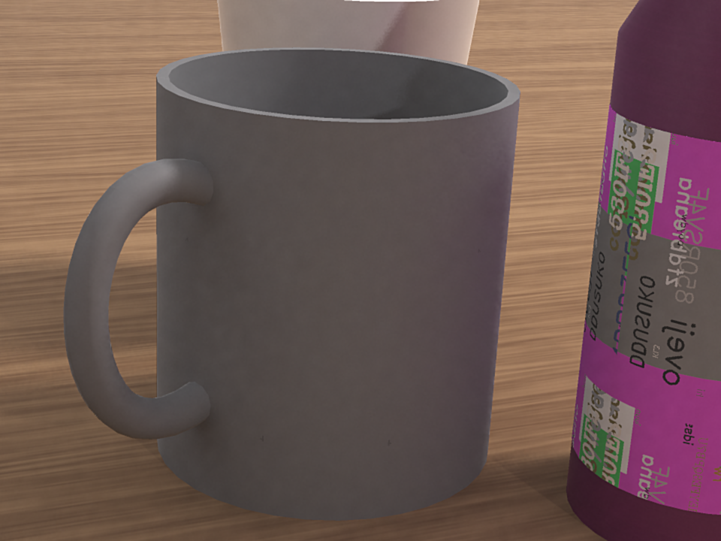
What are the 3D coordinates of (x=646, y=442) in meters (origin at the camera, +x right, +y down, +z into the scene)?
(0.066, 0.040, 0.306)

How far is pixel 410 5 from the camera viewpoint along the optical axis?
39.2 centimetres

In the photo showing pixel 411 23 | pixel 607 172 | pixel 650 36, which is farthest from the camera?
pixel 411 23

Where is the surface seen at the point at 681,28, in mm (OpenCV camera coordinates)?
(68, -51, 281)

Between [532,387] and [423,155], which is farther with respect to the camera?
[532,387]

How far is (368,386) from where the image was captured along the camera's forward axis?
312 millimetres

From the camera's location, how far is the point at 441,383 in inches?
12.67

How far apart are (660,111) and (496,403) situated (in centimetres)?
13.1

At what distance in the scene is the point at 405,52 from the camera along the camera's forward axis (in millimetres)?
399

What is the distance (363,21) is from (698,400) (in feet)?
0.517

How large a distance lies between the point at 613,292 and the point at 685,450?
39mm

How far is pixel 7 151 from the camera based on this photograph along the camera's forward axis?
2.071 feet

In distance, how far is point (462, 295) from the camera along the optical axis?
318 millimetres

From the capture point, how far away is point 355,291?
304 millimetres

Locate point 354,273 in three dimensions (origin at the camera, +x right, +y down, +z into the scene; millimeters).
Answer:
(-1, 1, 302)

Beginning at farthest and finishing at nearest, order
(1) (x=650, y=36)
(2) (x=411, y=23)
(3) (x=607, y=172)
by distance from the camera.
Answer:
(2) (x=411, y=23), (3) (x=607, y=172), (1) (x=650, y=36)

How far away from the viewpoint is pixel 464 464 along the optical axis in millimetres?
339

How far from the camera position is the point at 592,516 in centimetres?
32.4

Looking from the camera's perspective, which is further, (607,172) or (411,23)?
(411,23)

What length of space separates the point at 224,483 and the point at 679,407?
0.364ft

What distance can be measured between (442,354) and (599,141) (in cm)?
41.5

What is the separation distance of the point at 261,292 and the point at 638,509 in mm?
102
